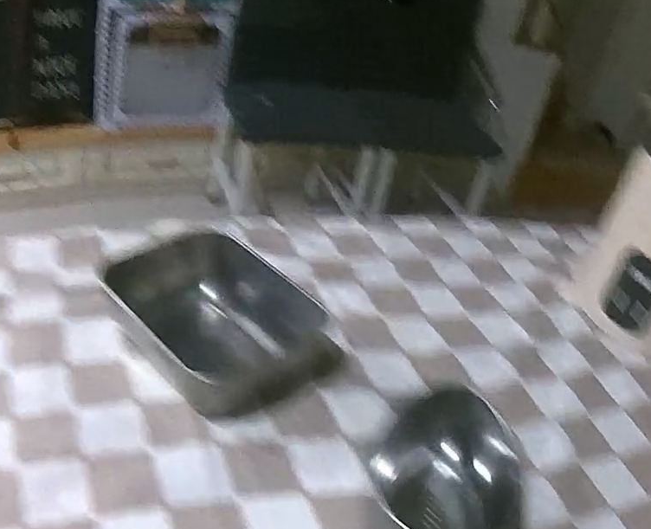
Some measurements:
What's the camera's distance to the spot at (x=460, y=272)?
I'd say 0.565 m.
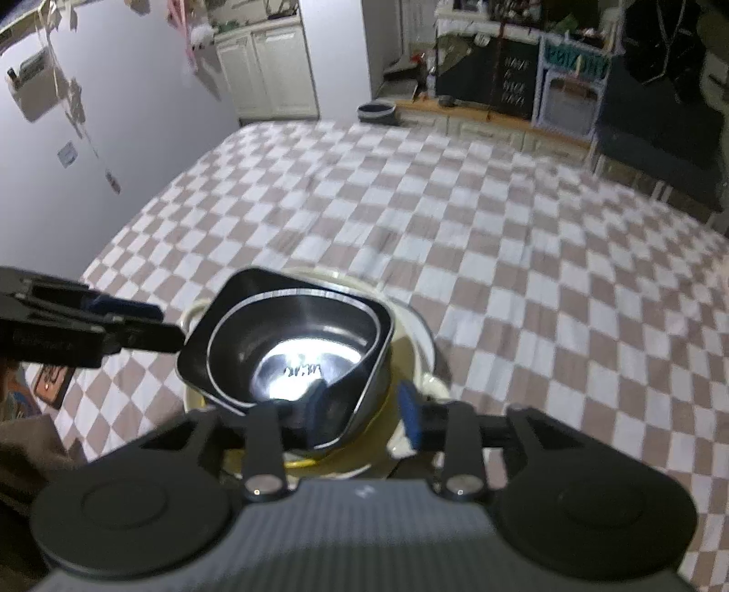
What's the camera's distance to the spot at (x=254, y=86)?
I'd say 2.161 m.
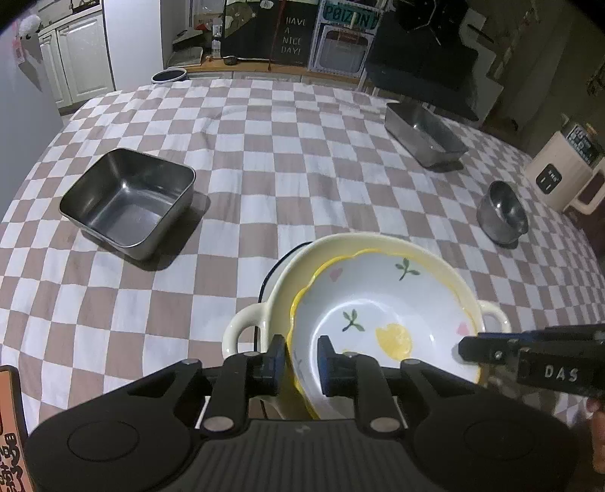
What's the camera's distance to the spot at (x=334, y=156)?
I'd say 0.357 m.
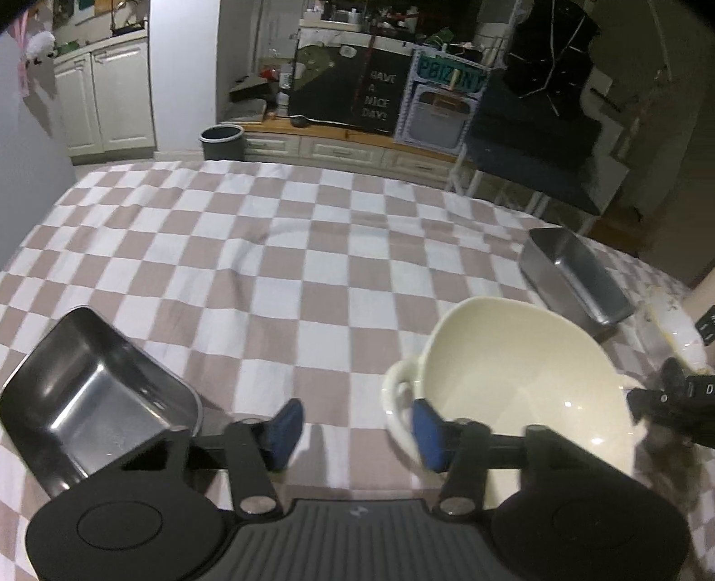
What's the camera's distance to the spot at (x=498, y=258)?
I'd say 0.346 m.
